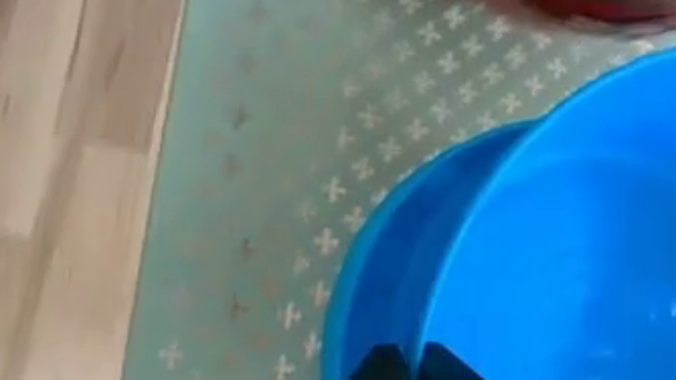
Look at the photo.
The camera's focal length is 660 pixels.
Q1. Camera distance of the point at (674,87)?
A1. Approx. 0.124 m

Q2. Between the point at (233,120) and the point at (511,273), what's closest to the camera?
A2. The point at (511,273)

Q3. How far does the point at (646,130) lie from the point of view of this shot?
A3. Approx. 0.134 m

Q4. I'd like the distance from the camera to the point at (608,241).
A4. Approx. 0.145 m

